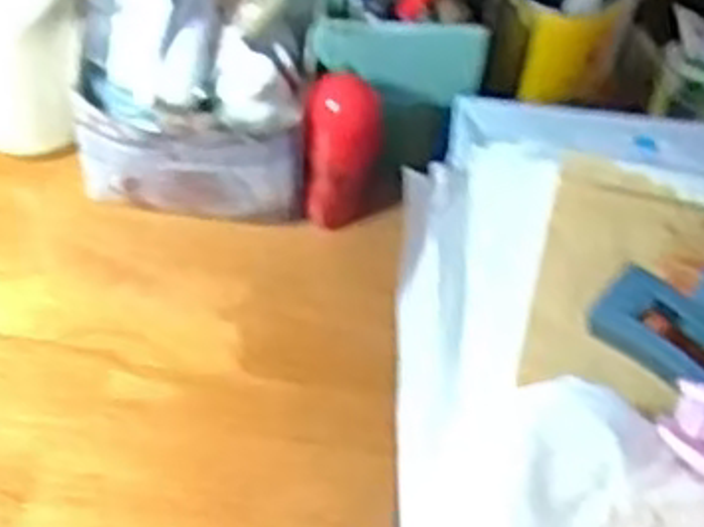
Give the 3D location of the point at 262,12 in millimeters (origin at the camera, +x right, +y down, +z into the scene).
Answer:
(-42, -117, 599)

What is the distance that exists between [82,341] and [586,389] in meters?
0.267

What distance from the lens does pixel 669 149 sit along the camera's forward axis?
0.598m

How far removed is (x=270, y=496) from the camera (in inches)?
24.29

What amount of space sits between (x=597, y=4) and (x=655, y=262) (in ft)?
0.439

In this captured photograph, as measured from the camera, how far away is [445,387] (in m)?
0.539

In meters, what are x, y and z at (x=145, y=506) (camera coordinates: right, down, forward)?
(-0.098, 0.115, 0.609)

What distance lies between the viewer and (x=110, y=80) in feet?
1.955

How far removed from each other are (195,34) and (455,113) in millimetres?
133

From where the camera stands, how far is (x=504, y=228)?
57.7cm

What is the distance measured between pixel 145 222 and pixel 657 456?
30.7cm

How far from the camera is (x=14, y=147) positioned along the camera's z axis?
2.239ft

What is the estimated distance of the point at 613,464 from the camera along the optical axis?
49.3cm

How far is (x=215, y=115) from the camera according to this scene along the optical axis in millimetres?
602

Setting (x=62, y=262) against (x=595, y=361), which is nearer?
(x=595, y=361)

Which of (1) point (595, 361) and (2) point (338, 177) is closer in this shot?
(1) point (595, 361)

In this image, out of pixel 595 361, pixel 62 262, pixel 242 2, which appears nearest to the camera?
pixel 595 361

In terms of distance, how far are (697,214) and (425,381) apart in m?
0.139

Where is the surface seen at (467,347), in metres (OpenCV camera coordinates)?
(0.049, 0.036, 0.548)

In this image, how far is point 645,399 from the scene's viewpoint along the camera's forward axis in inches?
21.14

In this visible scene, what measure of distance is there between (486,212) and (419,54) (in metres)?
0.089

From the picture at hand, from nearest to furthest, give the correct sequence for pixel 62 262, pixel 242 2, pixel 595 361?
pixel 595 361, pixel 242 2, pixel 62 262
